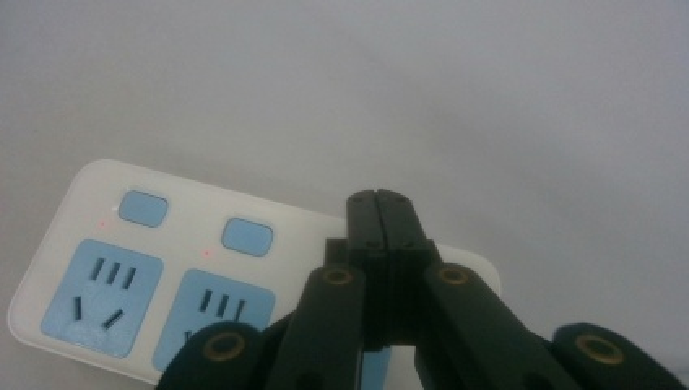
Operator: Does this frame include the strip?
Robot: yes
